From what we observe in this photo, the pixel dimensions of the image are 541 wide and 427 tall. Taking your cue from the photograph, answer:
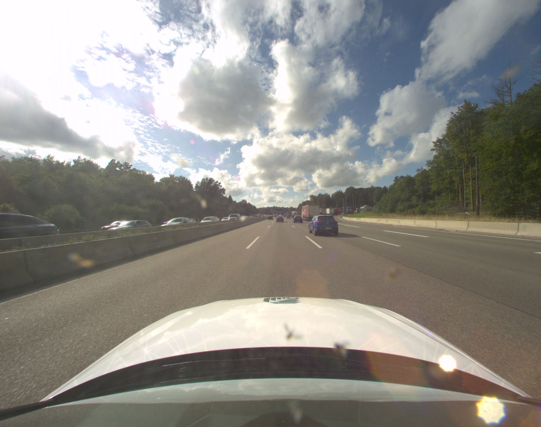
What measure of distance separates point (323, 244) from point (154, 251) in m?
8.11

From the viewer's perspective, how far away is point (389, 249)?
9.22m

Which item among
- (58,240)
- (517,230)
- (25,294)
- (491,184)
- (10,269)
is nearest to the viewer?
(25,294)

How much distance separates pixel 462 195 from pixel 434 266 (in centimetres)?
9316

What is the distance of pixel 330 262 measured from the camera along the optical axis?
696 centimetres

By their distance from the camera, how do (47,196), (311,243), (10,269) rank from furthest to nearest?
(47,196) > (311,243) > (10,269)

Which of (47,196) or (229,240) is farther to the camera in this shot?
(47,196)

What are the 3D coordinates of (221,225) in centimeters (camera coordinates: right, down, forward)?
(-501, 123, 2283)

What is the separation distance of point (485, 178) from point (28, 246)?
51169 mm

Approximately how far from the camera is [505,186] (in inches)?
1254

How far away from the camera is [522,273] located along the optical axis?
16.8ft

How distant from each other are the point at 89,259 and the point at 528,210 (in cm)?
5242

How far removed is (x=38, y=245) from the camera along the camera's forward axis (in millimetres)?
6450

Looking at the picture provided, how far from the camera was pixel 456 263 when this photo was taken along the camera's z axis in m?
6.35

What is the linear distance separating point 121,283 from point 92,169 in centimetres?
9660

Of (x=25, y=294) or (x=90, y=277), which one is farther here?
(x=90, y=277)

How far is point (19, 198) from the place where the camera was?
39689 mm

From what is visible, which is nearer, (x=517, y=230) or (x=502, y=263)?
(x=502, y=263)

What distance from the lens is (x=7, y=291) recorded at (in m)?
4.77

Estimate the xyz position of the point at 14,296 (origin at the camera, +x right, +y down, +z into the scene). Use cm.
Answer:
(-506, 163, 451)

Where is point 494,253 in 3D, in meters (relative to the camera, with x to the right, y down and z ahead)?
(8.26, 1.45, 7.74)

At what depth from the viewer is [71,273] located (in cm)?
625

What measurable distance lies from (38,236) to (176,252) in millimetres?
4124
